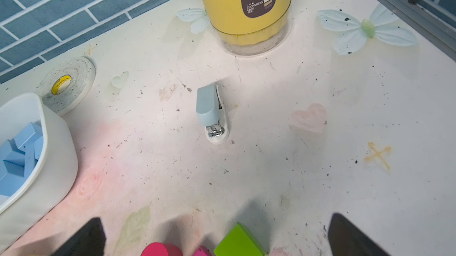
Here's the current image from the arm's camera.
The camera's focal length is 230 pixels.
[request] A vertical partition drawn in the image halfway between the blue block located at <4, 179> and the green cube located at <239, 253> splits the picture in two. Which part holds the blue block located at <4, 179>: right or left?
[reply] Left.
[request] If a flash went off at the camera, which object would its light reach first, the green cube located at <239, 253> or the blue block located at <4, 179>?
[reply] The green cube.
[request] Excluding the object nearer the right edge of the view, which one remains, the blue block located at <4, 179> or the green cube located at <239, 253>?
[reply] The blue block.
